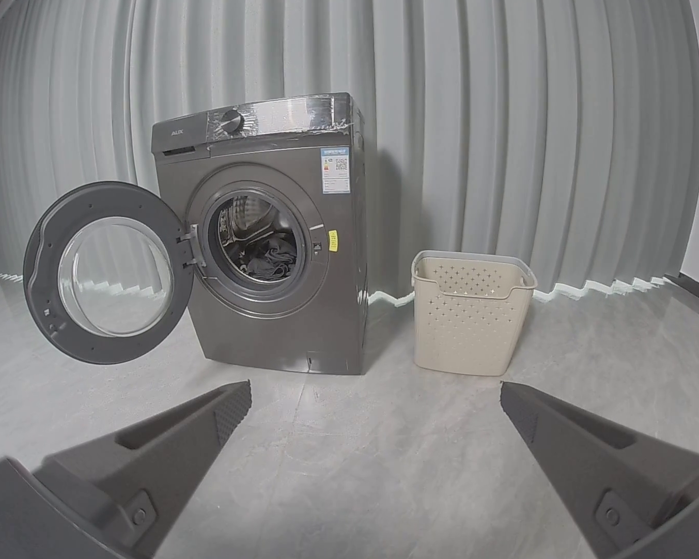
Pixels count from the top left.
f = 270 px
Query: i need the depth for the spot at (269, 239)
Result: 899 millimetres, roughly.
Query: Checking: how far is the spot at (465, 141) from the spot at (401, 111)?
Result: Looks like 310 millimetres.
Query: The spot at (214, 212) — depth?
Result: 696 millimetres.
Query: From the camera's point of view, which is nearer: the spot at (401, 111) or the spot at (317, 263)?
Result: The spot at (317, 263), it seems.
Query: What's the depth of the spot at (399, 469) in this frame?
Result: I'd estimate 587 millimetres.
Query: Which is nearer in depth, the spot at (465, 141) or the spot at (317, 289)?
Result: The spot at (317, 289) is nearer.
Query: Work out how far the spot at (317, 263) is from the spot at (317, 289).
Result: I'd say 75 millimetres.
